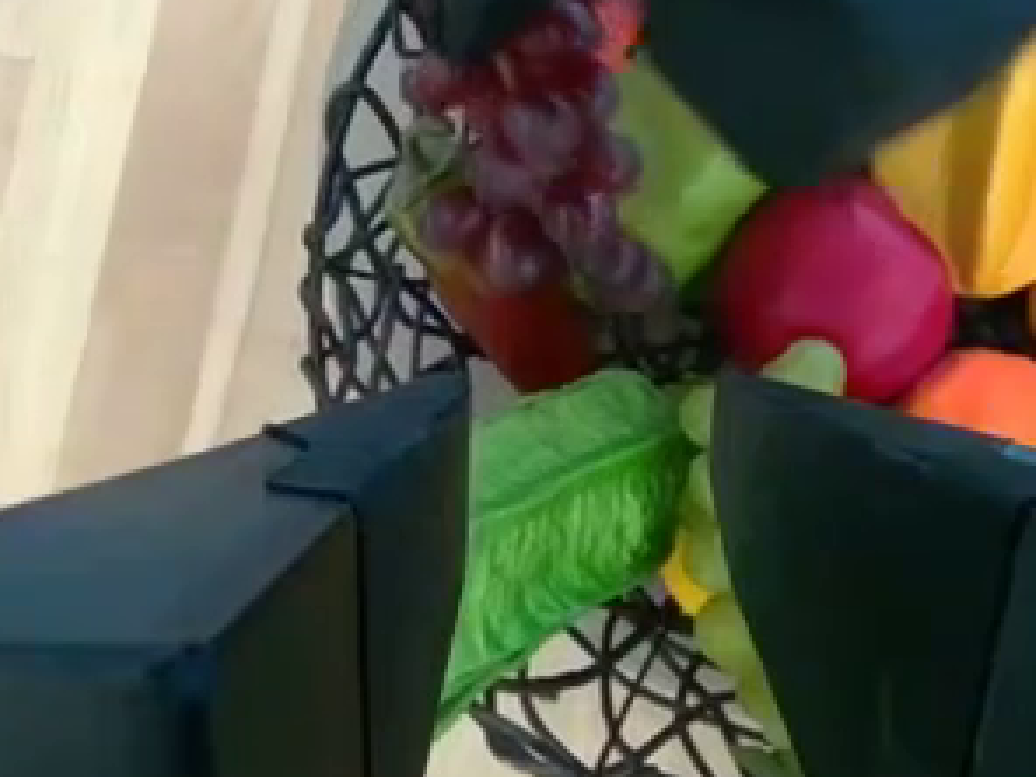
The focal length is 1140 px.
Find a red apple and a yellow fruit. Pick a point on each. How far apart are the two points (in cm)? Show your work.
Red apple: at (838, 278), depth ≈ 31.6 cm
Yellow fruit: at (999, 173), depth ≈ 31.7 cm
Difference in the image plane ≈ 5.4 cm
Depth difference = 31.7 − 31.6 = 0.1 cm
Distance = √(difference in the image plane² + depth difference²) = √(5.4² + 0.1²) = 5.4 cm
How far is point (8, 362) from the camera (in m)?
0.423
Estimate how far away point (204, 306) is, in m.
0.415
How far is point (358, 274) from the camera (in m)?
0.321
